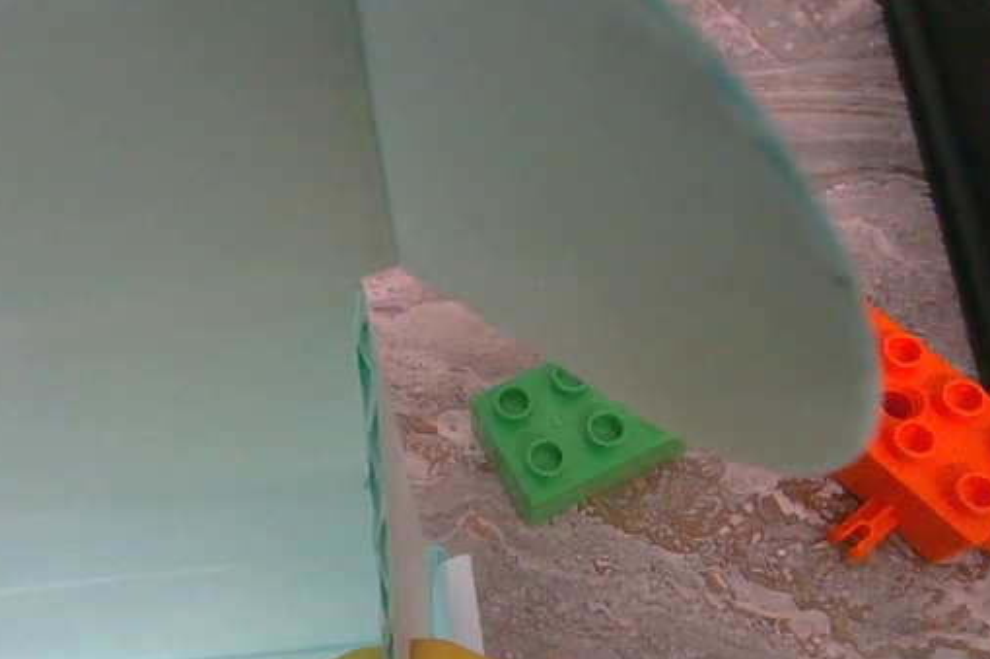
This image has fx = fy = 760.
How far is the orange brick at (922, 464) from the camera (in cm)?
18.3
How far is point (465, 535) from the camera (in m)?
0.194
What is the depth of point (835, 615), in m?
0.177
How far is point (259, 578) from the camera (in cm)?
15.3
